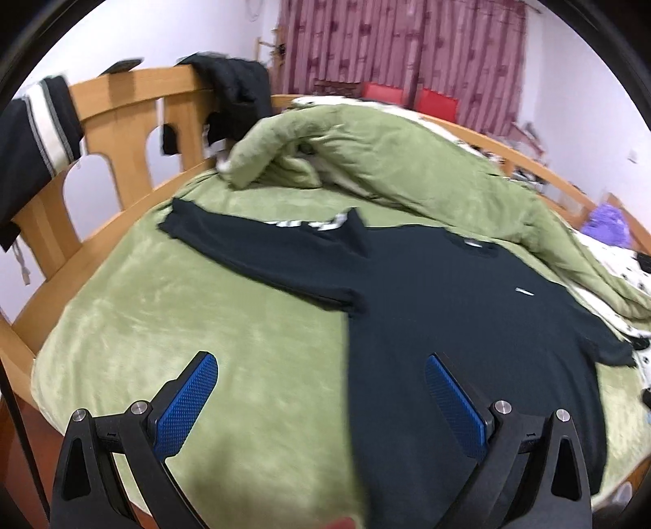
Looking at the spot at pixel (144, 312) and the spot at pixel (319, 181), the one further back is the spot at pixel (319, 181).
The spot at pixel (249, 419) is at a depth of 231 mm.
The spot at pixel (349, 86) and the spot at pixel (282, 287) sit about 2140 mm from each other.
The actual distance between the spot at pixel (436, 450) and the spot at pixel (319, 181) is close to 705 mm.
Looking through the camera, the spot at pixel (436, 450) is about 206 mm away.
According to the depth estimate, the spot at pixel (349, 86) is 1650 mm from the camera.
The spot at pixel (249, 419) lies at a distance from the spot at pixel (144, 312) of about 233 mm.
